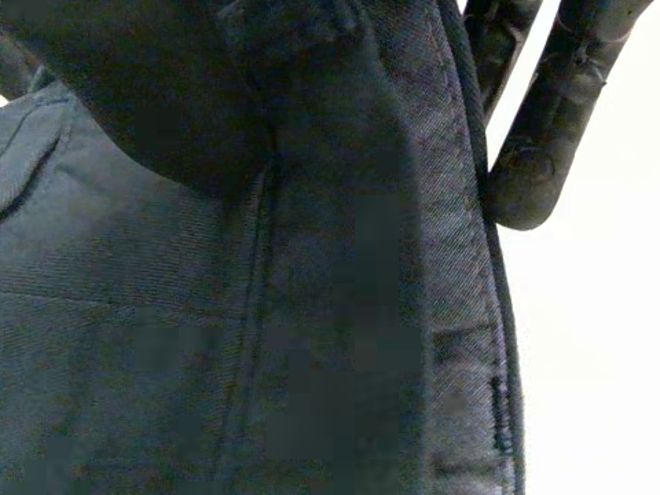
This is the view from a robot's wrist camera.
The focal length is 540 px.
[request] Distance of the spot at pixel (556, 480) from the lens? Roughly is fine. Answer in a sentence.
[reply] I'd say 56 centimetres.
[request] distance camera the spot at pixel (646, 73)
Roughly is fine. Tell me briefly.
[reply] Somewhere near 54 centimetres.
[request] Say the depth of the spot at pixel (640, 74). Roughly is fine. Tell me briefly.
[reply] About 54 centimetres from the camera.
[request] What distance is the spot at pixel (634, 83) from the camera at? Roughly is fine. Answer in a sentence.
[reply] It's 55 centimetres away.
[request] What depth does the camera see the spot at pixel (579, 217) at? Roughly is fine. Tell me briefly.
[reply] Approximately 57 centimetres.
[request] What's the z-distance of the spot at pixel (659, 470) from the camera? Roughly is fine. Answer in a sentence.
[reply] It's 51 centimetres away.
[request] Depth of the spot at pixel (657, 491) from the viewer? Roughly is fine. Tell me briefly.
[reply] 51 centimetres or so.
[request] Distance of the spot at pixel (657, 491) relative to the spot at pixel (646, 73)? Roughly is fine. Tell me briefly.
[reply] Straight line: 41 centimetres.
